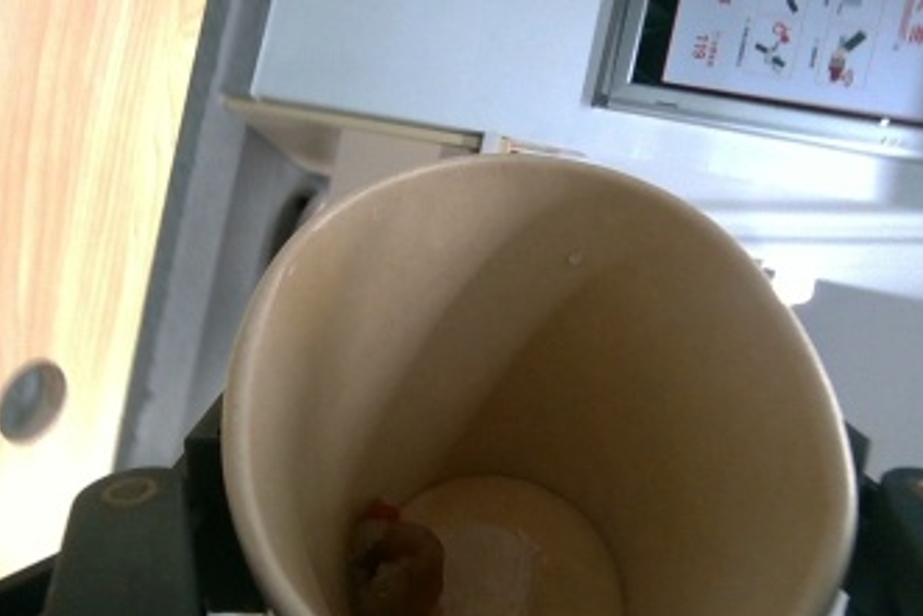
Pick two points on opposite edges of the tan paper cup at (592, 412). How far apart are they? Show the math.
True span ≈ 7.5 cm
Opposite edges: (224, 412), (840, 412)
Span in pixels = 840 − 224 = 616 px
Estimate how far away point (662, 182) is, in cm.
149.1
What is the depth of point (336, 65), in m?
1.487
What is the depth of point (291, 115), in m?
1.523
